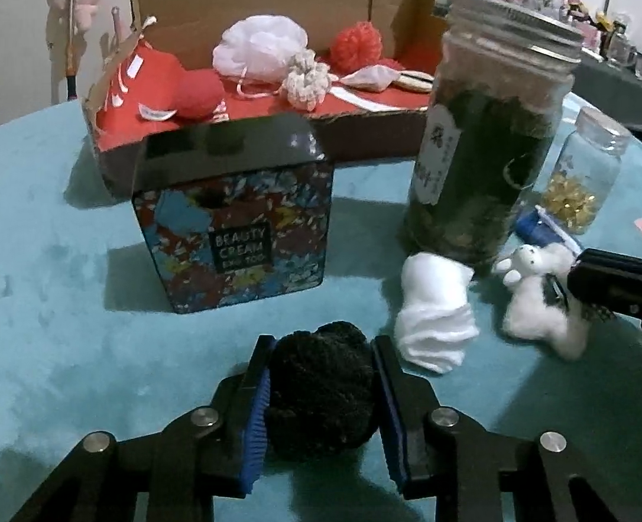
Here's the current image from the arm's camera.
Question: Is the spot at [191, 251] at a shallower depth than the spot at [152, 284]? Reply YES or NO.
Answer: YES

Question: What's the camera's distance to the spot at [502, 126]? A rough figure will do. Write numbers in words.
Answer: twelve centimetres

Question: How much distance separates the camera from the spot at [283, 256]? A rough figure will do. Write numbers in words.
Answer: fourteen centimetres

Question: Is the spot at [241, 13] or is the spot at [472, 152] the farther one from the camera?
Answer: the spot at [241, 13]

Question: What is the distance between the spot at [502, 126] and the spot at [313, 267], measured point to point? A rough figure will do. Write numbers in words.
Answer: ten centimetres

